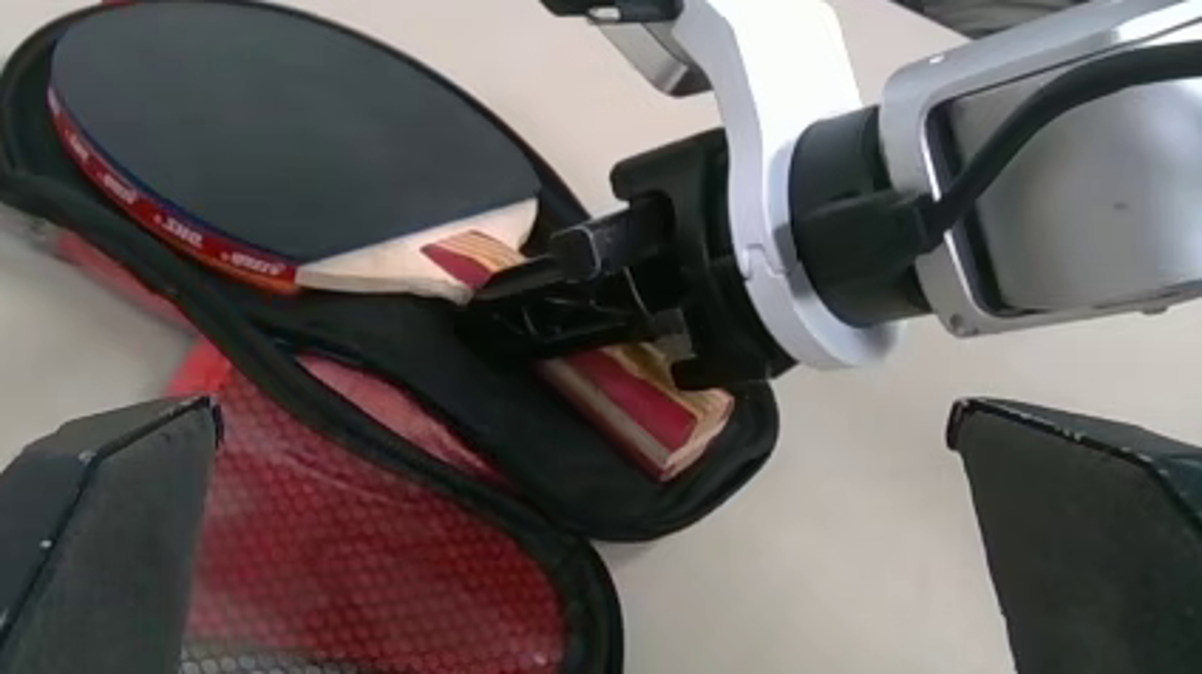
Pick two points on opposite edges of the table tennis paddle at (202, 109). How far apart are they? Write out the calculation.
True size ≈ 15.0 cm
Edge pixels: (59, 38), (455, 235)
Size in the image = sqrt((455 - 59)^2 + (235 - 38)^2) = 442 px
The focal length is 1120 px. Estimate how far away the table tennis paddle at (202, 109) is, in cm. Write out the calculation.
Distance from the camera = focal length * true size / size in the image = 1120 * 15.0 / 442 = 38.0 cm
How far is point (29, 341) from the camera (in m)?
0.289
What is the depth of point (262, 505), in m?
0.257
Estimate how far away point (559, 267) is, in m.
0.282
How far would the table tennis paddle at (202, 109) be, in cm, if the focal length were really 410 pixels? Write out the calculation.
Distance from the camera = focal length * true size / size in the image = 410 * 15.0 / 442 = 13.9 cm
